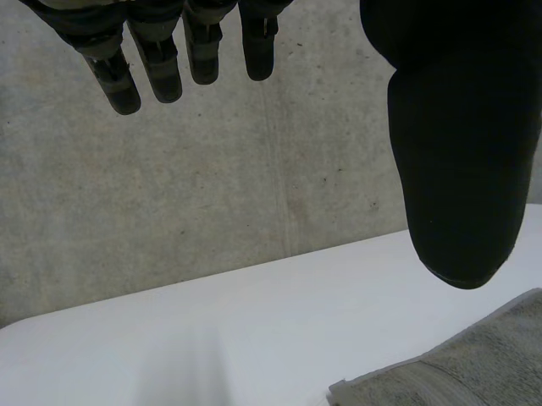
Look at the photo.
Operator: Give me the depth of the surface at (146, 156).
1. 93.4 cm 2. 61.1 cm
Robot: 2
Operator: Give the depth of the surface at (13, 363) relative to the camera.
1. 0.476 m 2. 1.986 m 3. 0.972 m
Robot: 1
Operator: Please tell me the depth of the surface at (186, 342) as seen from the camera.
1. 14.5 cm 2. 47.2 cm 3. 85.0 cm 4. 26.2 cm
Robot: 2
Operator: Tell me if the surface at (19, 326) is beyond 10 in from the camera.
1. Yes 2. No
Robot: 1
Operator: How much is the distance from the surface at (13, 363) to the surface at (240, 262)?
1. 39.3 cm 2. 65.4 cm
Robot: 1
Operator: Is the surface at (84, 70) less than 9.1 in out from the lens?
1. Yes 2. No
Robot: 2
